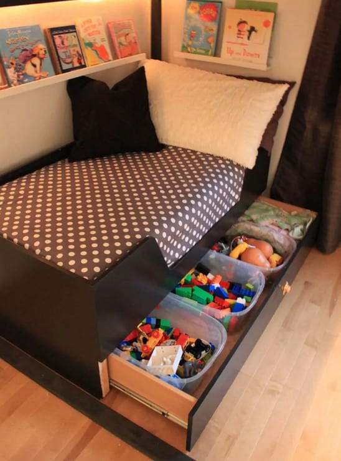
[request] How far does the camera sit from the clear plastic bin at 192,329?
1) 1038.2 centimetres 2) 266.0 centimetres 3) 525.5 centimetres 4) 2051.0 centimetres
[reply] 2
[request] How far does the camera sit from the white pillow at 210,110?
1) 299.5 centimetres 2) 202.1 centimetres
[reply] 1
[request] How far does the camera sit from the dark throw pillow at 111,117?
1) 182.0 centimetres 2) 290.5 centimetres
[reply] 2
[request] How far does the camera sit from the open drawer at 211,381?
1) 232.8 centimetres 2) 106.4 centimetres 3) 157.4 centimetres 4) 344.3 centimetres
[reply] 1
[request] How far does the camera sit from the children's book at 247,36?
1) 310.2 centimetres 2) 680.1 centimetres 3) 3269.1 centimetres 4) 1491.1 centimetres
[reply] 1
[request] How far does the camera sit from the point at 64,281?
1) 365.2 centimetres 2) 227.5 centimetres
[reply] 2
